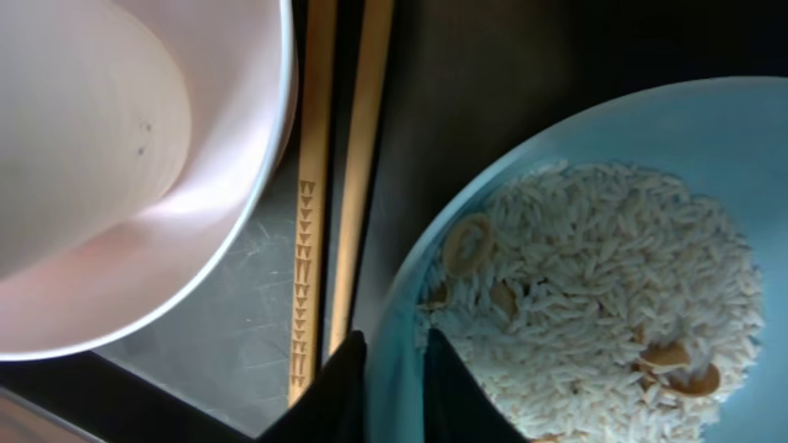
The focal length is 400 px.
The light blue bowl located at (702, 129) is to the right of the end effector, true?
yep
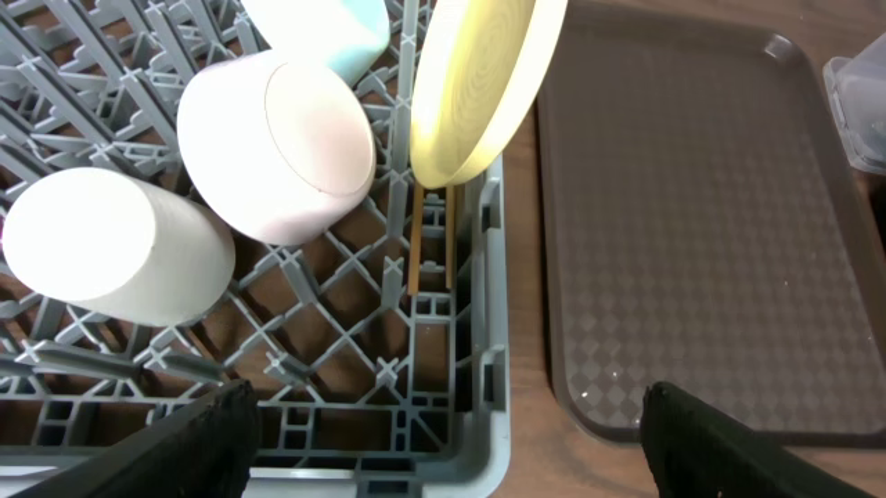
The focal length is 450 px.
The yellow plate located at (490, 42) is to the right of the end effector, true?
yep
